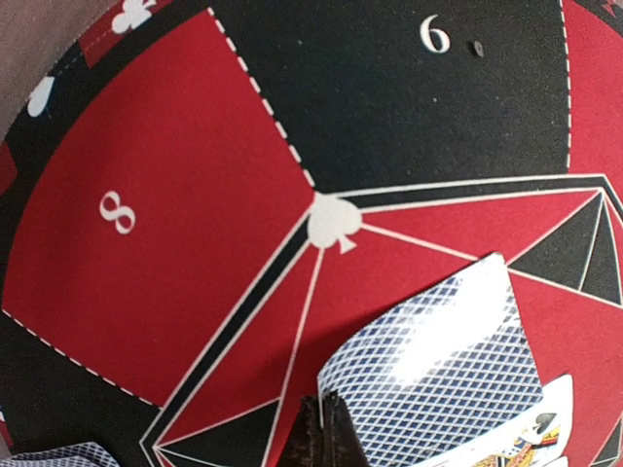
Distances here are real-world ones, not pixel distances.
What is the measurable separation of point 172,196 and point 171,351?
0.048 meters

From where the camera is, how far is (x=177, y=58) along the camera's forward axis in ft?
0.259

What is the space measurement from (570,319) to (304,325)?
4.16 inches

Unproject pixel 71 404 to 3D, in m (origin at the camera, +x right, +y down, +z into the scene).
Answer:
(-0.099, 0.064, 0.093)

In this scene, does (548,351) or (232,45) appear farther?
(548,351)

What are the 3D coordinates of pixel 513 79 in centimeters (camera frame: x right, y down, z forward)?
(6.4, -5.4, 8.7)

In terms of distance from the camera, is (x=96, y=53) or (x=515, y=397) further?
(x=515, y=397)

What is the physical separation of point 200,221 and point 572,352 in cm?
15.1

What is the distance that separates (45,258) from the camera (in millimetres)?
84

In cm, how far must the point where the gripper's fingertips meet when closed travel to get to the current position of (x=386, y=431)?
2.7

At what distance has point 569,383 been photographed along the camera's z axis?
0.107m

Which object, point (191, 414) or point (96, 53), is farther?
point (191, 414)

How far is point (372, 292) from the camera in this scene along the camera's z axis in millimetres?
94

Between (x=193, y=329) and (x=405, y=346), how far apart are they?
0.213 feet

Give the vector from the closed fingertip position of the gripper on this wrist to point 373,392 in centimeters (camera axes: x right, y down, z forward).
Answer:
(1.6, -0.4, 0.4)

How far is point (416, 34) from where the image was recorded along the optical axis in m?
0.083

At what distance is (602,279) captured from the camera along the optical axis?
10.2cm

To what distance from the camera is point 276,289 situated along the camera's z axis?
0.091 metres

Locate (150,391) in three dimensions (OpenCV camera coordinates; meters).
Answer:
(-0.058, 0.051, 0.094)

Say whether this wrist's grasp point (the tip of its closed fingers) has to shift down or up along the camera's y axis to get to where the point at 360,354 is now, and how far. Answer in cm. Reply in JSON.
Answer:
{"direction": "up", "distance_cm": 1.8}

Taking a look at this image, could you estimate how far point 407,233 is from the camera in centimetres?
9.2

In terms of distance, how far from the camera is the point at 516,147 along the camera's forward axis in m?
0.090

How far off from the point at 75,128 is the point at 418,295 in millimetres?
119

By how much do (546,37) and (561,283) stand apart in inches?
3.65

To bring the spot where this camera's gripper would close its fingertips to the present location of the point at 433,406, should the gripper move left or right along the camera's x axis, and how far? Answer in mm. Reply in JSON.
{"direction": "right", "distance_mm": 38}
